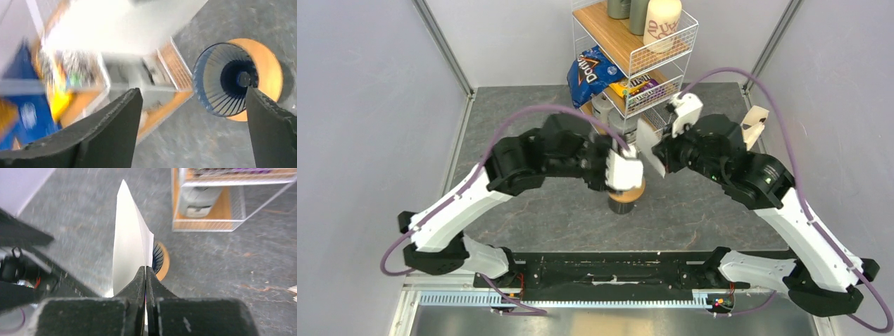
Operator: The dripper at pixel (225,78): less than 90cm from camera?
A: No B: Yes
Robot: B
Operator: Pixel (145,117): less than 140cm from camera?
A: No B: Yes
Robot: B
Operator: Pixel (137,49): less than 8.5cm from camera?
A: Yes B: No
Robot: B
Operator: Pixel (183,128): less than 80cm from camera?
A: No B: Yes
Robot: B
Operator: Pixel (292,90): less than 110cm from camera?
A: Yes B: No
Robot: A
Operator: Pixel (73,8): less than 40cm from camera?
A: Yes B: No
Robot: A
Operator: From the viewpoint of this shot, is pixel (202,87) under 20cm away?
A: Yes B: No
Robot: B
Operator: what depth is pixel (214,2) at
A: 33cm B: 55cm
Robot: B
